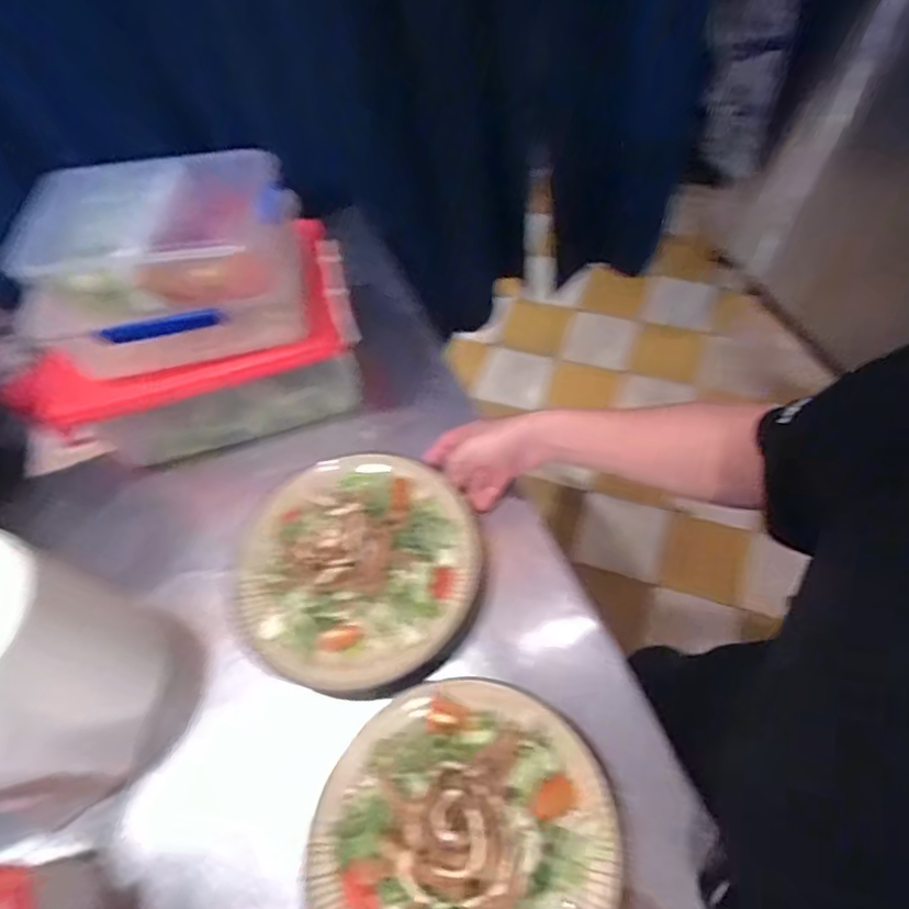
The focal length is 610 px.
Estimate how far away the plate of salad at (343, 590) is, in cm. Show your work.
Edge pixels: (232, 580), (484, 580)
Physical size: about 24.7 cm
Size in the image = 484 - 232 = 252 px
Distance from the camera = focal length * physical size / size in the image = 610 * 24.7 / 252 = 59.8 cm
